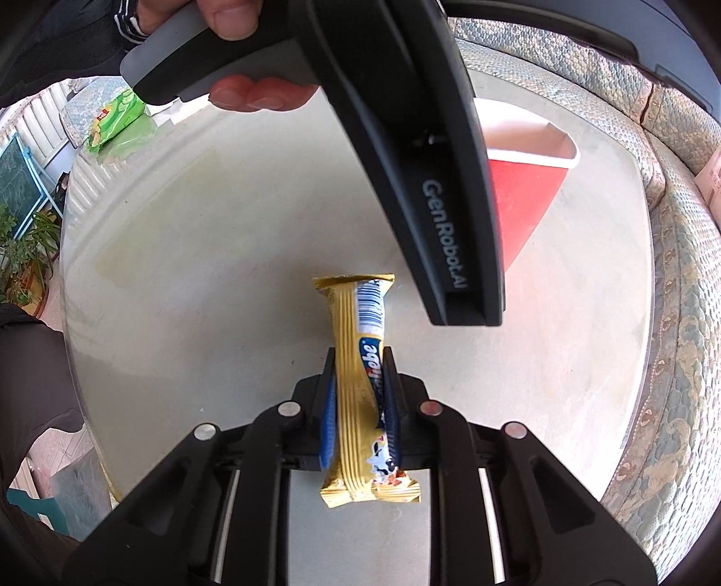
Between the spot at pixel [529, 308] and the glossy gold foil wrapper at [361, 383], the nearer to the camera turns out to be the glossy gold foil wrapper at [361, 383].
Between the spot at pixel [306, 467] and the spot at pixel [289, 167], the nearer to the camera turns out to be the spot at pixel [306, 467].
Between the spot at pixel [203, 110] and the spot at pixel [328, 168], the nearer to the camera turns out to be the spot at pixel [328, 168].
In this image, the depth of the spot at pixel [268, 222] is roughly 18 centimeters.
A straight line from the spot at pixel [328, 168] to the glossy gold foil wrapper at [361, 383] would be 17 centimeters long.
The spot at pixel [306, 467] and the spot at pixel [142, 373] sit about 15 centimeters from each other.
Measured from the camera, the spot at pixel [142, 373] is 13 centimeters away.
